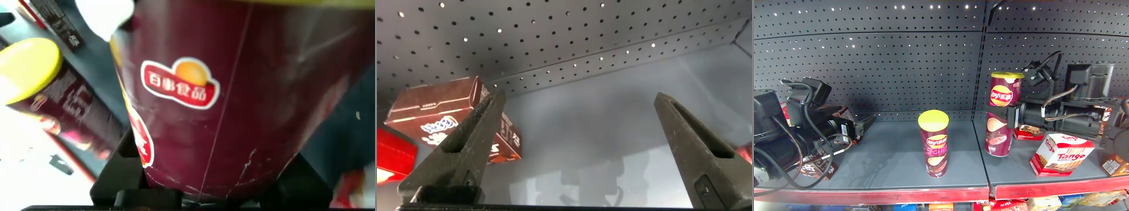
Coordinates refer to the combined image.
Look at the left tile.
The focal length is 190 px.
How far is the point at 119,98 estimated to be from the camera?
40.9cm

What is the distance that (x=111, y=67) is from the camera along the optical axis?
18.58 inches

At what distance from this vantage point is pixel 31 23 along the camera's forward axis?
588 millimetres

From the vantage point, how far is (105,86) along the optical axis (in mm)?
442

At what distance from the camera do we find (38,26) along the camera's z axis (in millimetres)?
574

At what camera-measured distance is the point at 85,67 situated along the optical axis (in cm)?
49.0

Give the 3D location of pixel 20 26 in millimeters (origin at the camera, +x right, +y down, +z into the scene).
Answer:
(-492, -234, 577)

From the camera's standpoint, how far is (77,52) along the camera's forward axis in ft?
1.72

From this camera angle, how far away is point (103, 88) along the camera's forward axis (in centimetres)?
44.1
